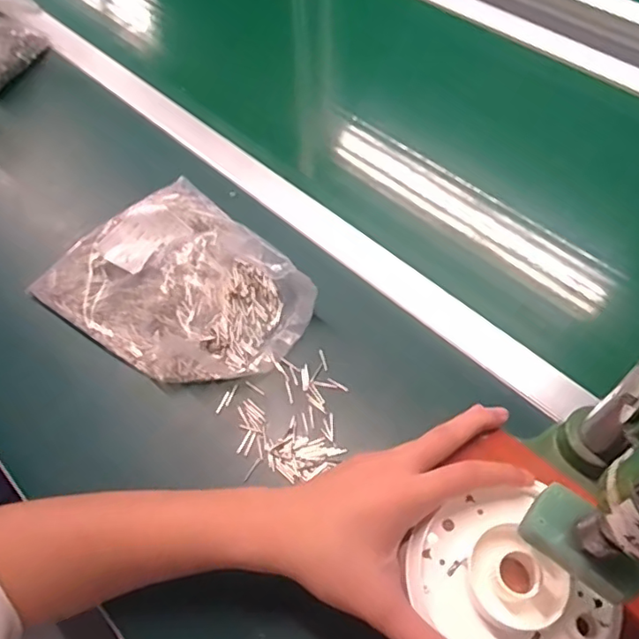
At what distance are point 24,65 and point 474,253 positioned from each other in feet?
2.08

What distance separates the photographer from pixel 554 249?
0.56 metres

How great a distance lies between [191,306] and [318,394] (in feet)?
0.48

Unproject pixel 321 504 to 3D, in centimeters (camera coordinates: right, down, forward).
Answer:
(0.1, 11.8, 35.5)

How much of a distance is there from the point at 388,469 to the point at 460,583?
0.08 m

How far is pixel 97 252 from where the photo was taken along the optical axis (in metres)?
0.55

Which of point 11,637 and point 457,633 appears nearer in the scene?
point 457,633

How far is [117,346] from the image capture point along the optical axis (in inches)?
20.23

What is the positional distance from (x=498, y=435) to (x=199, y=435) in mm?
240

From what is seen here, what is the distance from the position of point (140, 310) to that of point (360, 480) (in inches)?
10.91

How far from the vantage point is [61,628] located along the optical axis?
480mm

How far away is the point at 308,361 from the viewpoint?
497mm

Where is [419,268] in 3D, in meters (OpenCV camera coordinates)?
(0.104, -0.053, 0.578)

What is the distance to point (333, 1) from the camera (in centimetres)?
111.2

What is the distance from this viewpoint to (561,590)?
0.34 m

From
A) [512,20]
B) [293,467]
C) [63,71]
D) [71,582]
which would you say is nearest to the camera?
[71,582]

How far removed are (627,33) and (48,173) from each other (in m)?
1.13

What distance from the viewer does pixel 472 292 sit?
56.9cm

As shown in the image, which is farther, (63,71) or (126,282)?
(63,71)

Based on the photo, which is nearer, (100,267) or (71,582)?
(71,582)

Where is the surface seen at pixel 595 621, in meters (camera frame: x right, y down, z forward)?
(0.163, 0.178, 0.327)

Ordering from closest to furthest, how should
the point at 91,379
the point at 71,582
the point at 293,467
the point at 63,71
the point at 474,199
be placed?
the point at 71,582 → the point at 293,467 → the point at 91,379 → the point at 474,199 → the point at 63,71

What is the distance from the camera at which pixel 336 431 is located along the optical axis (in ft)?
1.53
